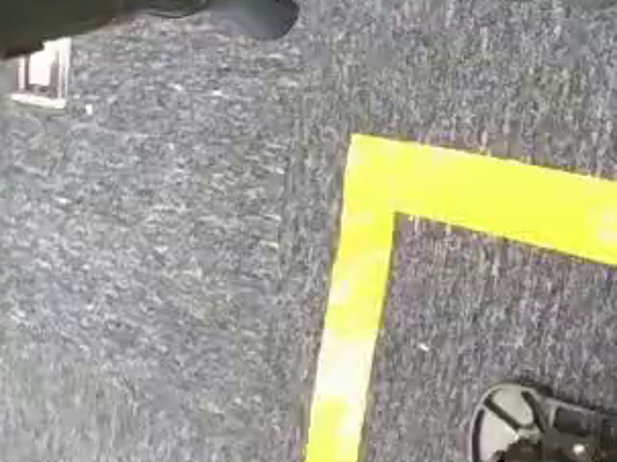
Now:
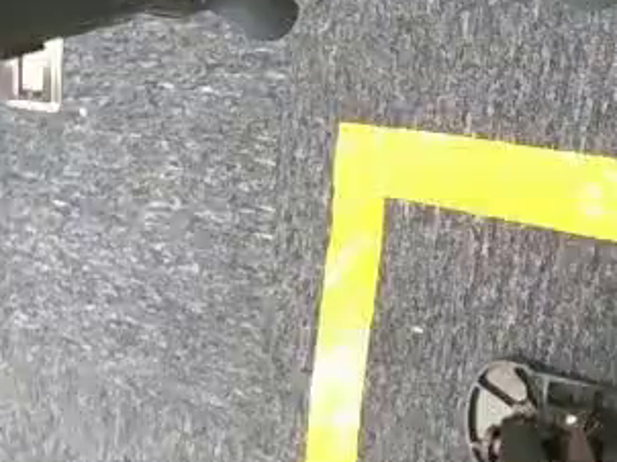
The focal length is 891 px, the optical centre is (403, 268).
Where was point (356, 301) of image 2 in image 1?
[361, 315]
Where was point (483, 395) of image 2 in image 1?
[488, 417]
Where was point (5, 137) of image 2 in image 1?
[8, 131]
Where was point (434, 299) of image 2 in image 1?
[441, 317]
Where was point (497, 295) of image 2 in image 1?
[506, 316]
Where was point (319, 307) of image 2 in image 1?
[324, 319]
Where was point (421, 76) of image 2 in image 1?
[437, 91]
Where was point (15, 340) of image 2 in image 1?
[11, 336]
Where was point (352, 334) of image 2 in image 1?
[356, 347]
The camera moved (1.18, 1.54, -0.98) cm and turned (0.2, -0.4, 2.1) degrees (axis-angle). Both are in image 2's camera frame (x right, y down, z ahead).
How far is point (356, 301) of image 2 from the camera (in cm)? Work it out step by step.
Same point in image 1: (361, 315)
Lens distortion: small
Without the rotation = (361, 315) rotated by (-0.2, 0.4, -2.1) degrees = (369, 319)
Disparity in y = 319 - 301 = 18 px
Pixels from centre = 319 - 268 = 51 px
Depth = (focal length · move down - pixels from centre · move ahead) / disparity = (891 · 1.54 - 51 · (-0.98)) / 18 = (1372.14 - (-49.98)) / 18 = 1422.12 / 18 = 79.0 cm
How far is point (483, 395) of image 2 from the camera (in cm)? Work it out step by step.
Same point in image 1: (488, 417)
Lens distortion: small
Without the rotation = (488, 417) rotated by (-0.2, 0.4, -2.1) degrees = (500, 417)
Disparity in y = 417 - 395 = 22 px
Pixels from centre = 417 - 268 = 149 px
Depth = (focal length · move down - pixels from centre · move ahead) / disparity = (891 · 1.54 - 149 · (-0.98)) / 22 = (1372.14 - (-146.02)) / 22 = 1518.16 / 22 = 69.0 cm
